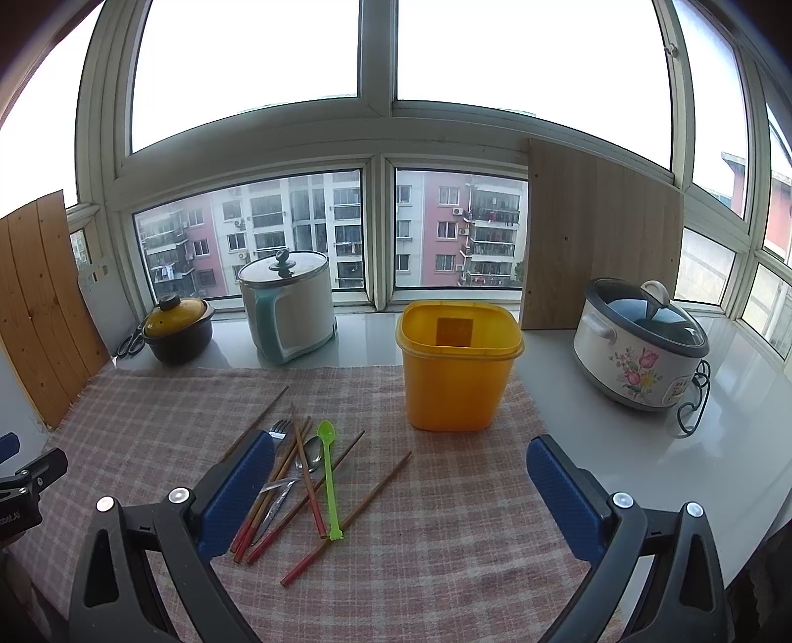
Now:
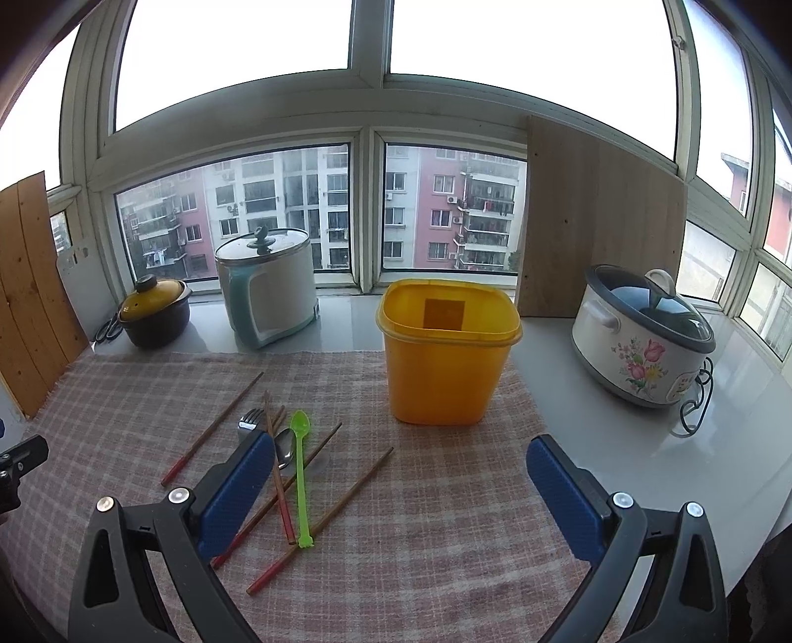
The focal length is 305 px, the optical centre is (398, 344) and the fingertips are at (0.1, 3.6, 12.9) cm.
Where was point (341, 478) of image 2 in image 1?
[365, 479]
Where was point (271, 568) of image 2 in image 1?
[302, 561]
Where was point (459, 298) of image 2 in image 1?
[468, 317]
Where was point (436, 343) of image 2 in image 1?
[448, 358]
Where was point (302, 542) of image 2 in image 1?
[333, 535]
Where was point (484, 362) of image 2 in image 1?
[491, 375]
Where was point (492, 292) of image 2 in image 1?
[497, 311]
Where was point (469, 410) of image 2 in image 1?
[478, 418]
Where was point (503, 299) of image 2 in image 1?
[507, 317]
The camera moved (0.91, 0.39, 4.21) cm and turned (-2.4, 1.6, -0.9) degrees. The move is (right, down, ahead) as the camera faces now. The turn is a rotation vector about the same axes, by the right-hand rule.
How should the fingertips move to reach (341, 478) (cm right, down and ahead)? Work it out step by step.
In image 1: (365, 479)
Lens distortion: too large to triangulate
Depth by eye ≈ 29.4 cm
Right of the camera ≈ -6.0 cm
Down from the camera ≈ 14.1 cm
Offset = (right, down, depth) - fingertips = (-6.0, 14.1, 29.4) - (0.1, 3.6, 12.9) = (-6.1, 10.5, 16.5) cm
If I closed now, would that point be between the fingertips? no
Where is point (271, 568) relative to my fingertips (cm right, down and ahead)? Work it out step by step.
In image 1: (302, 561)
Lens distortion: too large to triangulate
Depth by eye ≈ 20.1 cm
Right of the camera ≈ -11.5 cm
Down from the camera ≈ 20.3 cm
Offset = (right, down, depth) - fingertips = (-11.5, 20.3, 20.1) - (0.1, 3.6, 12.9) = (-11.6, 16.7, 7.2) cm
If I closed now, would that point be between the fingertips? no
